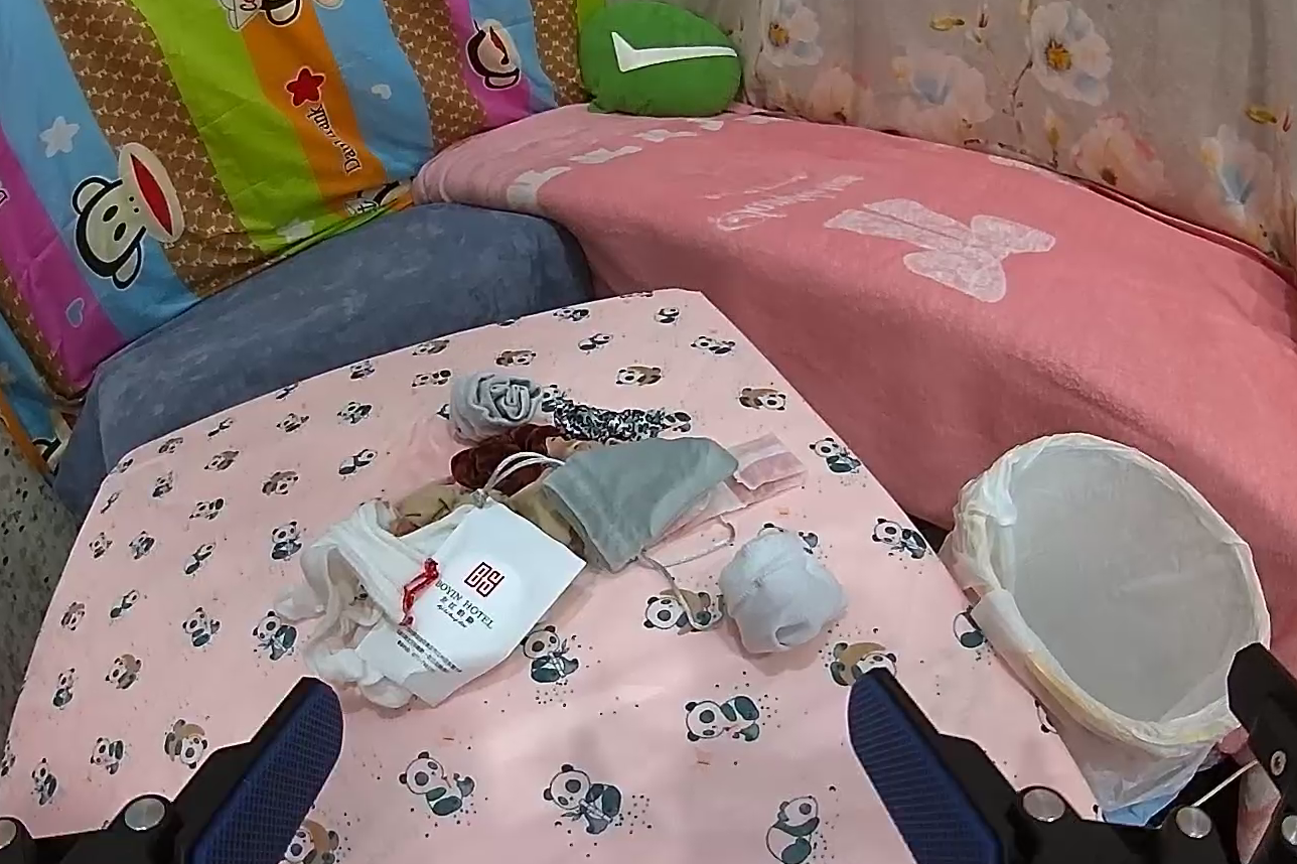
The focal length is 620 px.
Does the grey fabric pouch at x=618, y=496 stretch wider than 13 cm? (Y/N) N
The pink blanket at x=960, y=305 — depth? In cm, please. A rough figure will do. 45 cm
